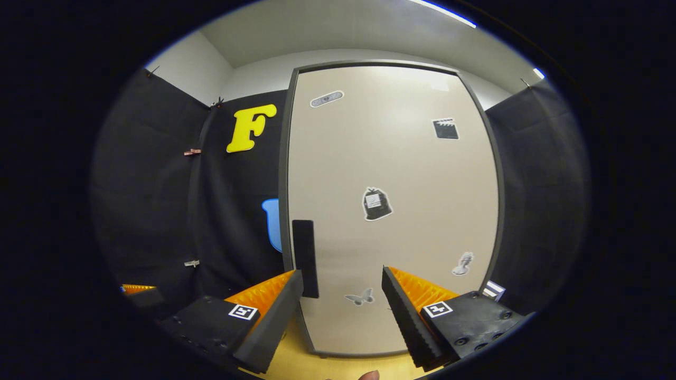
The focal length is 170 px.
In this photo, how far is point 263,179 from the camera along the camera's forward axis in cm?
65.0

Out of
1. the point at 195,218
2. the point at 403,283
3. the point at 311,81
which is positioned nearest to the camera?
the point at 403,283

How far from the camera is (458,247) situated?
202 mm

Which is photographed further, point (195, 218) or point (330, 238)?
point (195, 218)

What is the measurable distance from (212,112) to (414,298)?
1143 mm

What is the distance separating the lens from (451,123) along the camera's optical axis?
20.9 centimetres

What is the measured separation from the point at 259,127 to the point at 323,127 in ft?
1.91

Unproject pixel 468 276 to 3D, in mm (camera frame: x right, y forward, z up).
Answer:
(227, 192, -163)

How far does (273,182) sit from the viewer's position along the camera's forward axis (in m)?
0.65

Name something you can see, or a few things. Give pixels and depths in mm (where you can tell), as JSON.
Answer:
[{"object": "black vertical bar handle", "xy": [305, 258]}, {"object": "tall beige cabinet door", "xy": [393, 211], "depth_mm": 227}]

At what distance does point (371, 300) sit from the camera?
0.23 m

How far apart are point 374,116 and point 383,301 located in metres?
0.35

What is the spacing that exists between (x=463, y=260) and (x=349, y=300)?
0.675ft

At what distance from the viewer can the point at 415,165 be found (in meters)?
0.22

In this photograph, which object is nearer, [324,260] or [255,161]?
[324,260]

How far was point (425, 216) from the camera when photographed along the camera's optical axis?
0.713 ft

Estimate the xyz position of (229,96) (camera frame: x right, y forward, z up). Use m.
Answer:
(-0.684, 0.719, 0.693)

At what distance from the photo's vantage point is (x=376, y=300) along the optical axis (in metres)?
0.22
